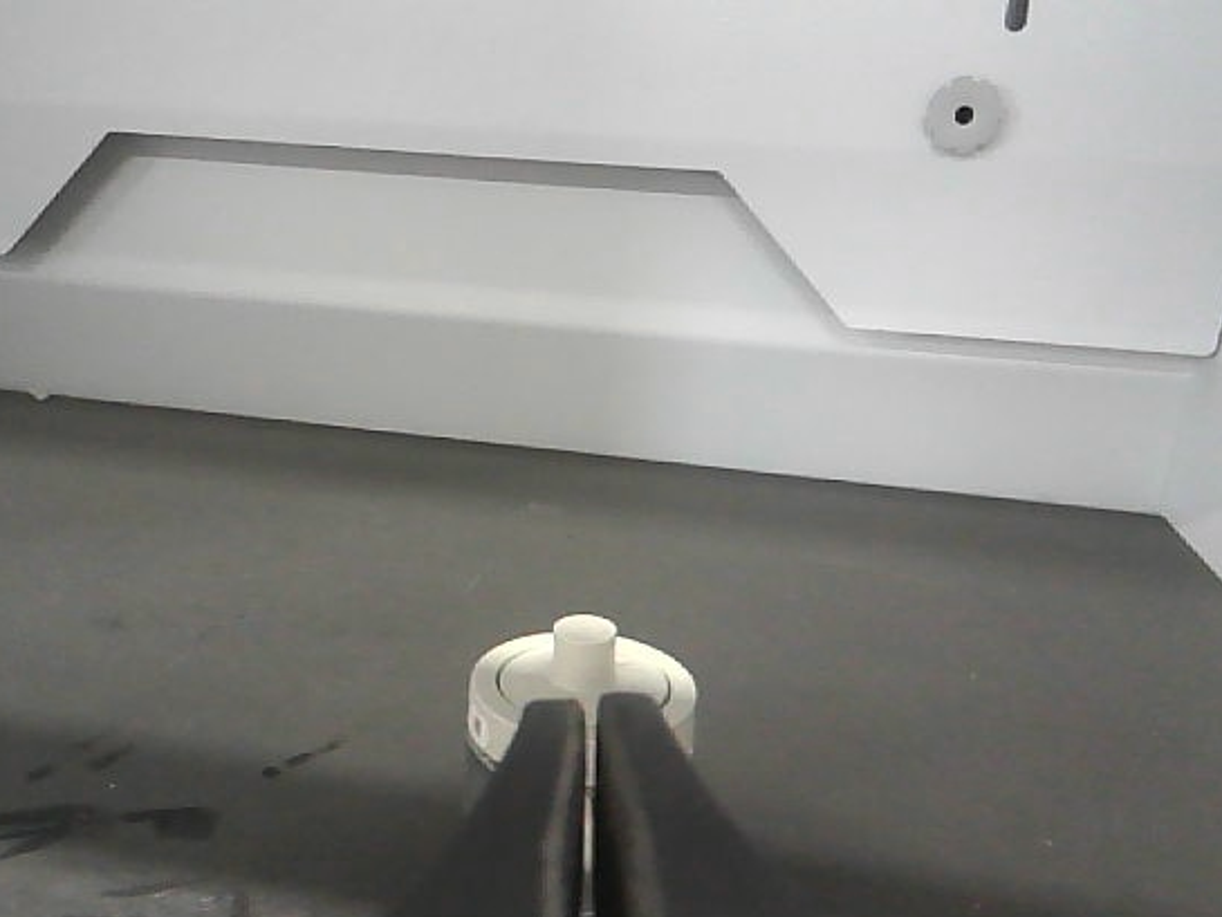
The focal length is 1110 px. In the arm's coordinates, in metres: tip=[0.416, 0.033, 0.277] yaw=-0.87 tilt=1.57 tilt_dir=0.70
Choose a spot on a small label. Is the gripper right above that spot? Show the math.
Small label: at (480, 727)
Where the gripper would land: below the image
Error right in the image ≈ -0.023 m
Error up in the image ≈ 0.227 m
Image right, in the arm's axes = (cos(yaw), sin(yaw)) = (cos(-0.87), sin(-0.87)) = (0.645, -0.764)
Image up, in the arm's axes = (-sin(yaw), cos(yaw)) = (0.764, 0.645)
Move = error right * image right + error up * image up = -0.023 * (0.645, -0.764) + 0.227 * (0.764, 0.645) = (0.159, 0.164) m
Target = tip + move = (0.416, 0.033) + (0.159, 0.164) = (0.575, 0.197) m
Distance to move = sqrt(0.159^2 + 0.164^2) = 0.228 m
Lined up (within 0.02 m)? 0.228 >= 0.02, so no
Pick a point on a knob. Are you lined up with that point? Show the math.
Knob: at (584, 646)
Where the gripper would land: below the image
Error right in the image ≈ 0.010 m
Error up in the image ≈ 0.239 m
Image right, in the arm's axes = (cos(yaw), sin(yaw)) = (cos(-0.87), sin(-0.87)) = (0.645, -0.764)
Image up, in the arm's axes = (-sin(yaw), cos(yaw)) = (0.764, 0.645)
Move = error right * image right + error up * image up = 0.010 * (0.645, -0.764) + 0.239 * (0.764, 0.645) = (0.189, 0.147) m
Target = tip + move = (0.416, 0.033) + (0.189, 0.147) = (0.605, 0.180) m
Distance to move = sqrt(0.189^2 + 0.147^2) = 0.239 m
Lined up (within 0.02 m)? 0.239 >= 0.02, so no
